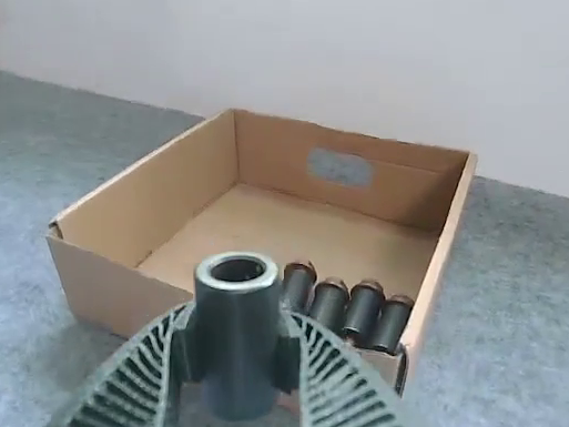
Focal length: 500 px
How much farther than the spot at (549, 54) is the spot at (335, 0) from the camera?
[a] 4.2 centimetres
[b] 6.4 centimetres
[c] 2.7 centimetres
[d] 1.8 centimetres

[b] 6.4 centimetres

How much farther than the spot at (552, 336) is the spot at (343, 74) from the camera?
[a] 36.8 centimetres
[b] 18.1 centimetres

[b] 18.1 centimetres

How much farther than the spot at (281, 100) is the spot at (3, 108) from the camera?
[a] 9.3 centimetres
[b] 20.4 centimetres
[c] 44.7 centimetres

[a] 9.3 centimetres

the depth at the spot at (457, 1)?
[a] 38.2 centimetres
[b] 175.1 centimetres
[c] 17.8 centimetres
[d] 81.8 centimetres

[a] 38.2 centimetres

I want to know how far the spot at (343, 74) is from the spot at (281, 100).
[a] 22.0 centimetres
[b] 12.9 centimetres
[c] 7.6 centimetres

[c] 7.6 centimetres

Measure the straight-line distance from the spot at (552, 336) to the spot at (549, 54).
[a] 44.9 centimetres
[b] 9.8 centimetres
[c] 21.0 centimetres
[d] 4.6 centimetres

[c] 21.0 centimetres

